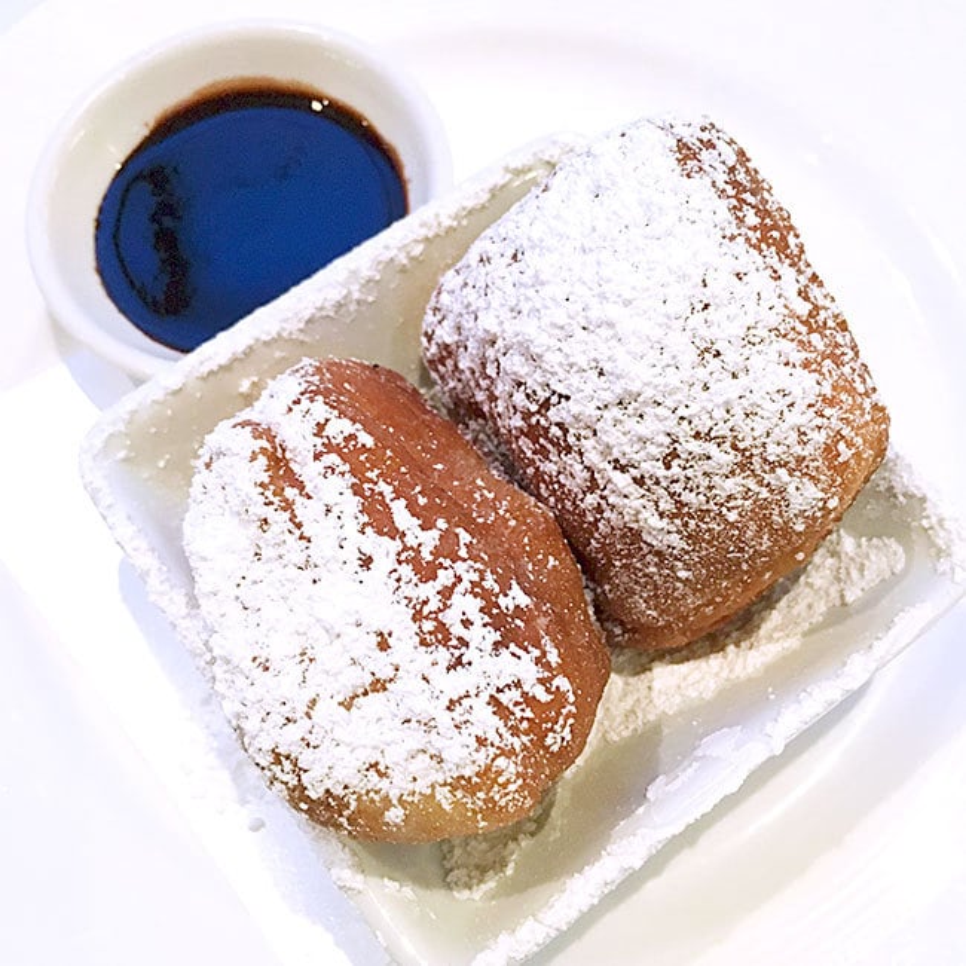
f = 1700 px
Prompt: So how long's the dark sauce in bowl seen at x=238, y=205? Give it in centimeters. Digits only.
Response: 5.6

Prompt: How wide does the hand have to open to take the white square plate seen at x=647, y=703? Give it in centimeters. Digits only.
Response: 11.0

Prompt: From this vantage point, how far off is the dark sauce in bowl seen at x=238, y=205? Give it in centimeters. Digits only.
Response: 30.9

